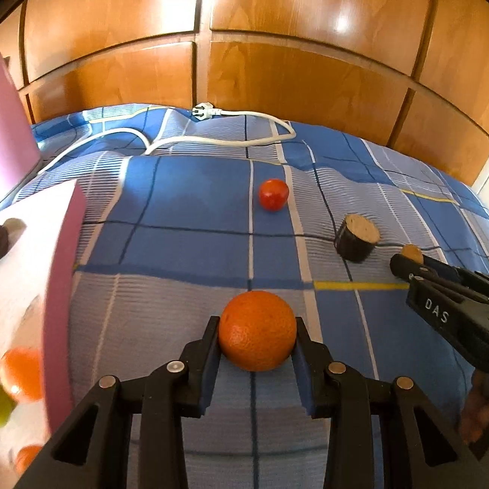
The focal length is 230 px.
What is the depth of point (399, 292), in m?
0.163
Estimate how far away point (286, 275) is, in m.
0.163
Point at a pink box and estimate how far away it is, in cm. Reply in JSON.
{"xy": [63, 301], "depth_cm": 11.1}
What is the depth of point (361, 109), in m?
0.324
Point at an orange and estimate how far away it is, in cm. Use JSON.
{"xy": [257, 330], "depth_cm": 9.2}
